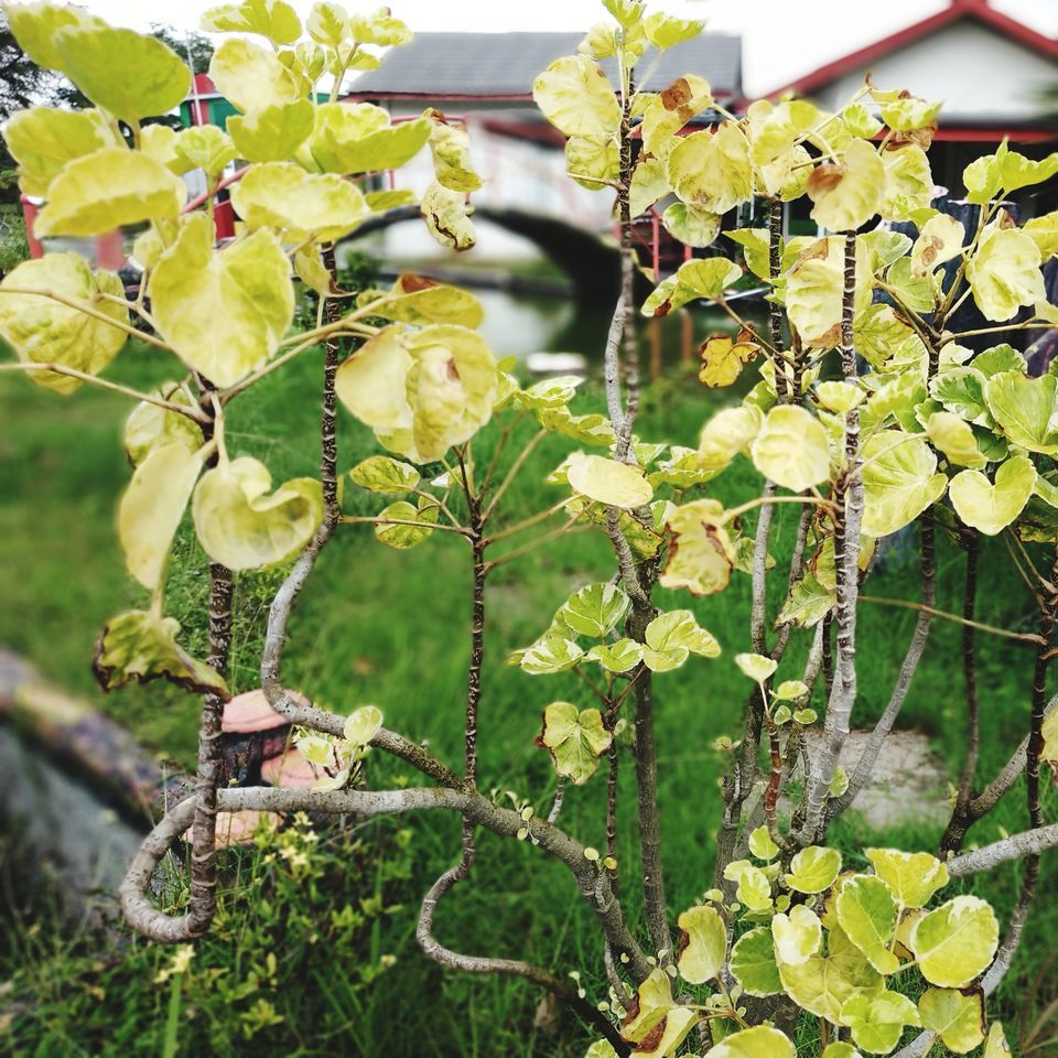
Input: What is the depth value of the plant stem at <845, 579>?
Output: around 878 mm
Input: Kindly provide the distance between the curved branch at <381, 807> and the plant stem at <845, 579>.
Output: around 369 mm
